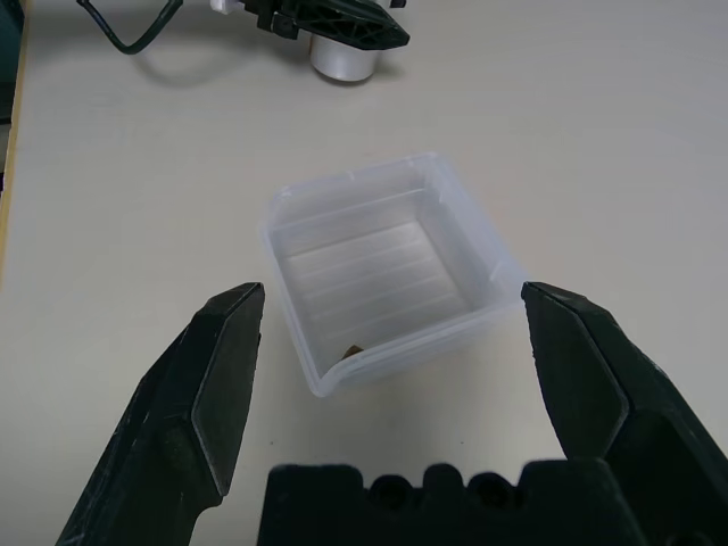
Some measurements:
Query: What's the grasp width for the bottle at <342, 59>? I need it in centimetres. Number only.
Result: 2.5
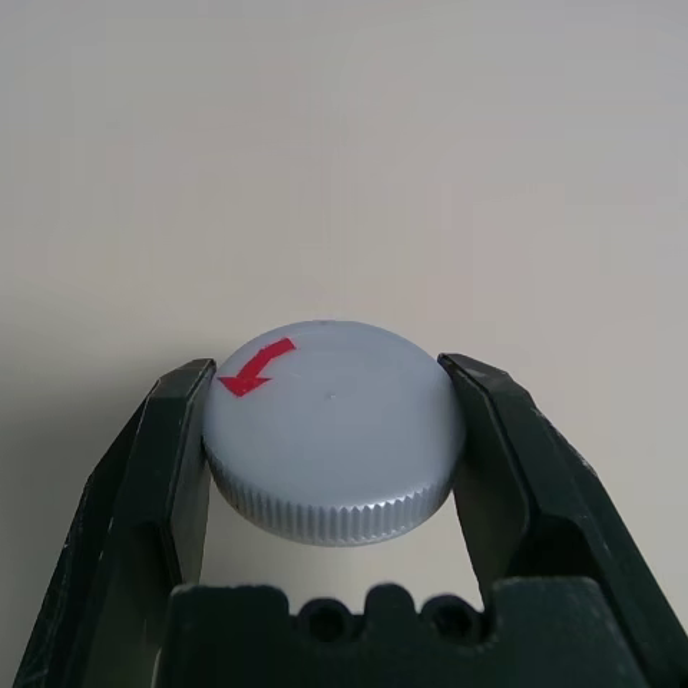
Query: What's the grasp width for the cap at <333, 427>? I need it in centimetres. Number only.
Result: 4.7
